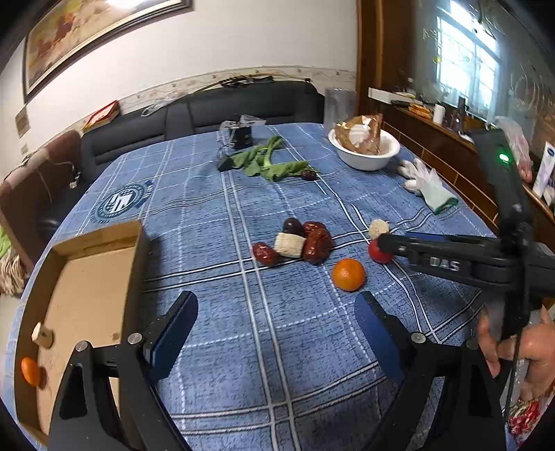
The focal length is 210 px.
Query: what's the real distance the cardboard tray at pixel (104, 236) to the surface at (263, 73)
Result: Around 146.3 centimetres, point to point.
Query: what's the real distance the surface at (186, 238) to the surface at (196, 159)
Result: Around 28.2 centimetres, point to point.
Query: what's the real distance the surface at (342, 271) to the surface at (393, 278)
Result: Around 6.9 centimetres, point to point.
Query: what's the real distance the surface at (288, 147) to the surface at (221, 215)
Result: Around 28.1 centimetres, point to point.
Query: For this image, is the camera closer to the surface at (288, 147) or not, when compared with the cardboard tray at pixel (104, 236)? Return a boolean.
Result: false
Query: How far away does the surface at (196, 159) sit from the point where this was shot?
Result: The surface at (196, 159) sits about 46.1 centimetres away.
